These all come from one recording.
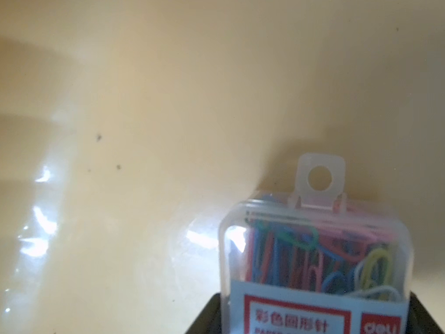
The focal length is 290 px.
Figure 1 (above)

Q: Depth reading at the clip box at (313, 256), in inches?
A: 2.9 inches
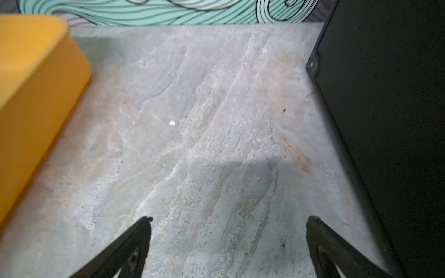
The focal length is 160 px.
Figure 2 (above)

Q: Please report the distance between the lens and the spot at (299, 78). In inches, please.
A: 10.9 inches
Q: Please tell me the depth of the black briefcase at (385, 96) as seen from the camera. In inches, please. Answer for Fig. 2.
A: 5.4 inches
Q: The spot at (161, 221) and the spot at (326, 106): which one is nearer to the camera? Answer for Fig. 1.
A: The spot at (326, 106)
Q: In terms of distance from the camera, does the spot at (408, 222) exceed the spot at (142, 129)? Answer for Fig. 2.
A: No
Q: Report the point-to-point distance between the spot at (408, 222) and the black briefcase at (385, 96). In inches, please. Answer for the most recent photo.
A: 3.8 inches
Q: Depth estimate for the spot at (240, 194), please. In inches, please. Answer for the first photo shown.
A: 4.2 inches
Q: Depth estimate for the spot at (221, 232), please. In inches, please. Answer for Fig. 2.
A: 6.4 inches
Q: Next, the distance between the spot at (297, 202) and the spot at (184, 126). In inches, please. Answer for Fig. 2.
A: 6.7 inches
